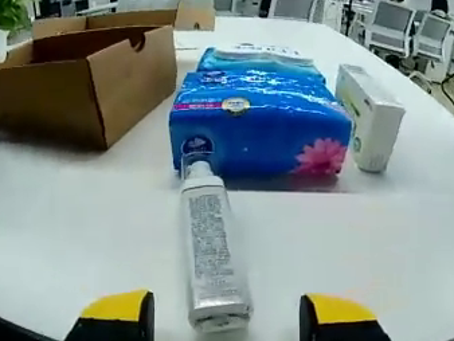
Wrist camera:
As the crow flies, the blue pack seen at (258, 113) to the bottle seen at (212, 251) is 0.11 m.
